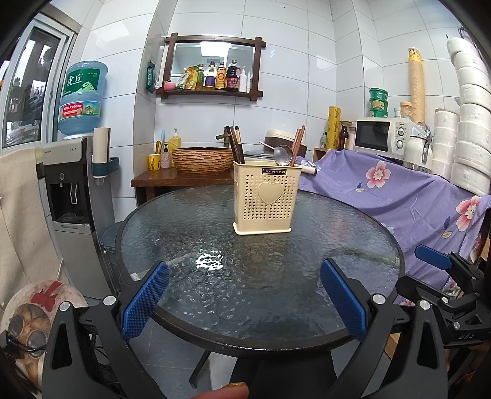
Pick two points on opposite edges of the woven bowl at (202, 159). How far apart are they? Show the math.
Real size: about 15.0 cm
Opposite edges: (202, 147), (202, 175)
Size in pixels = 175 - 147 = 28 px
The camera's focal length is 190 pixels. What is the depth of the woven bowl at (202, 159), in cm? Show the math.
Distance = focal length * real size / size in pixels = 190 * 15.0 / 28 = 101.8 cm
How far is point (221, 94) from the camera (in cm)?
116.5
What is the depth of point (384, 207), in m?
0.686
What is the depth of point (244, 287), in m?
0.269
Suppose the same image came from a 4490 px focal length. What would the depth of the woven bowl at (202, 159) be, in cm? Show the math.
Distance = focal length * real size / size in pixels = 4490 * 15.0 / 28 = 2405.4 cm
